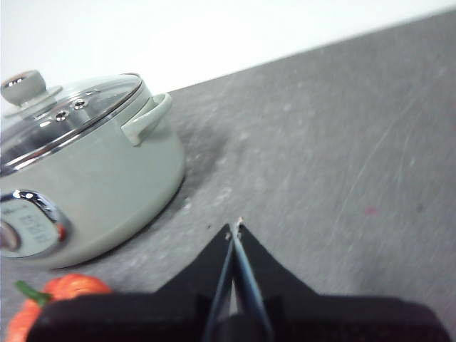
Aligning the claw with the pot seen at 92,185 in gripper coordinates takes 0.134 m to the left and 0.053 m down.
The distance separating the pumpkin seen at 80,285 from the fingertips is 0.189 m.
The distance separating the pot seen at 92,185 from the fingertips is 0.221 m.
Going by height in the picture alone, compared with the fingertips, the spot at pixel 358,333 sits lower.
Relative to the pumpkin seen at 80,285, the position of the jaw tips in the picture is higher.
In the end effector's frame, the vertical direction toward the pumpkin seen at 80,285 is down.
